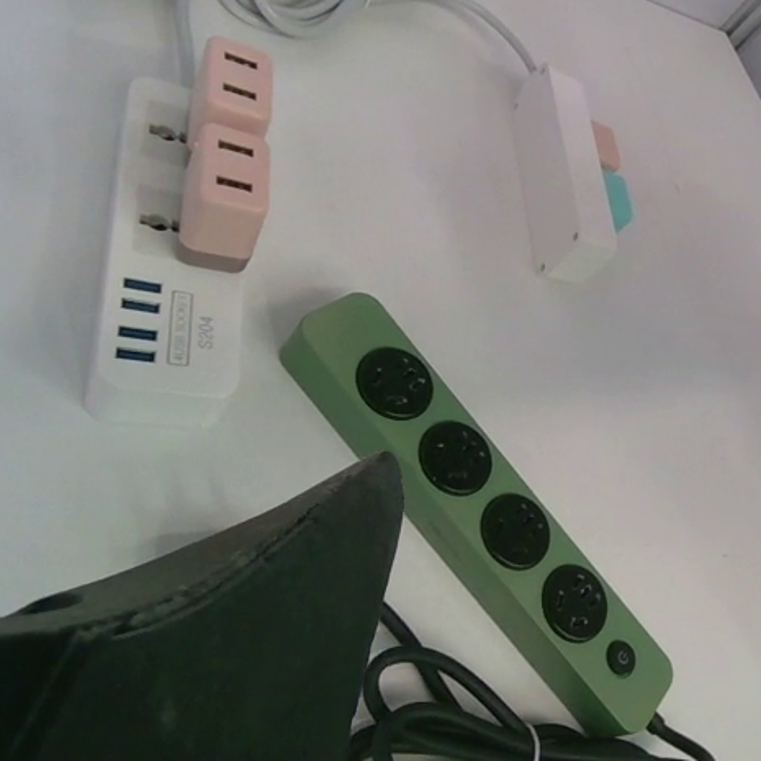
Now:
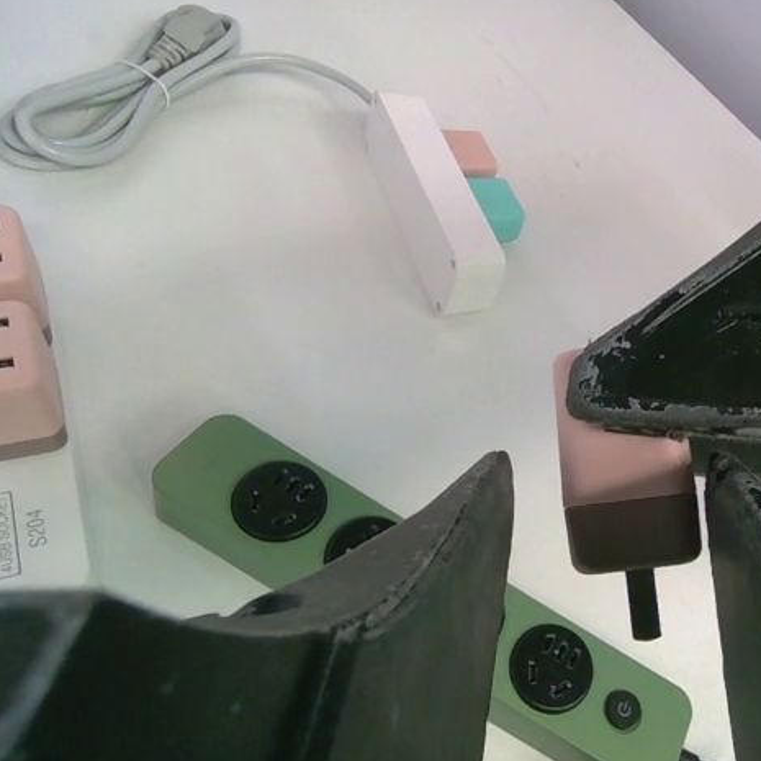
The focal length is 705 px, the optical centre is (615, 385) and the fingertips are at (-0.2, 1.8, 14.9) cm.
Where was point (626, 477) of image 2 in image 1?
out of view
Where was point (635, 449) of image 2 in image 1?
out of view
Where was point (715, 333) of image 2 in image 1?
out of view
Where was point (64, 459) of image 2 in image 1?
[238, 283]
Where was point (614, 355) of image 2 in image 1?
out of view
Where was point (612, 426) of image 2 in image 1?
out of view
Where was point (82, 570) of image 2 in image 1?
[233, 382]
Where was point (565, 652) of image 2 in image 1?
[588, 594]
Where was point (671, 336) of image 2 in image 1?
out of view
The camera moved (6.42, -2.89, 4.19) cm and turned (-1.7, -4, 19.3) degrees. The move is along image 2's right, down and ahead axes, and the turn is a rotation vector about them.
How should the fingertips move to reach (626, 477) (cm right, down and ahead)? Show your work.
Match in image 1: out of view, so can't triangulate
Estimated depth ~ 13.7 cm
Right of the camera = (x - centre x) * depth / focal length = (626 - 615) * 13.7 / 705 = 0.2 cm
Down from the camera = (y - centre y) * depth / focal length = (477 - 385) * 13.7 / 705 = 1.8 cm
Offset = (right, down, depth) - fingertips = (0.2, 1.8, 13.7) - (-0.2, 1.8, 14.9) = (0.4, 0.0, -1.2) cm
Between the fingers? yes
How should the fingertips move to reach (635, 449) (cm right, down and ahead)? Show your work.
Match in image 1: out of view, so can't triangulate
Estimated depth ~ 13.8 cm
Right of the camera = (x - centre x) * depth / focal length = (635 - 615) * 13.8 / 705 = 0.4 cm
Down from the camera = (y - centre y) * depth / focal length = (449 - 385) * 13.8 / 705 = 1.3 cm
Offset = (right, down, depth) - fingertips = (0.4, 1.3, 13.8) - (-0.2, 1.8, 14.9) = (0.6, -0.5, -1.1) cm
Between the fingers? maybe
